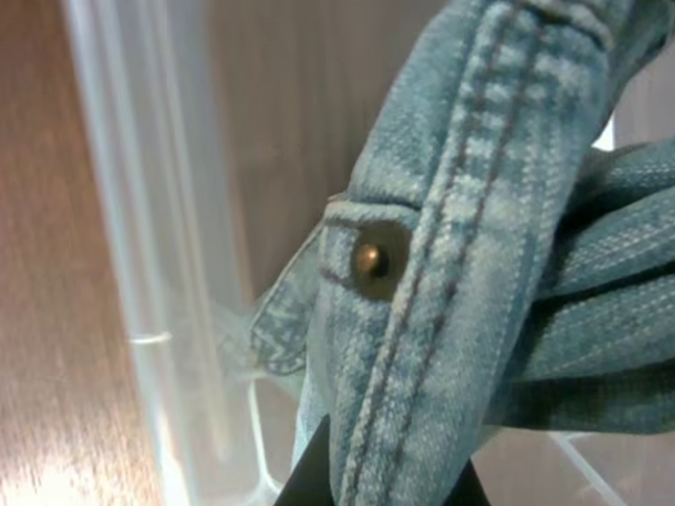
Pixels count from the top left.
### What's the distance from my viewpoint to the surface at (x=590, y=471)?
31.5 cm

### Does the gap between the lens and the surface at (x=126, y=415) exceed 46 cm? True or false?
false

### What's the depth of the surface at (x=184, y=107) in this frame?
24.1 cm

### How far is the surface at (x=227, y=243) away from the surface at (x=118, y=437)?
11.4 cm

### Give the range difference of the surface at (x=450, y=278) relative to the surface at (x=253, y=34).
-17.4 cm

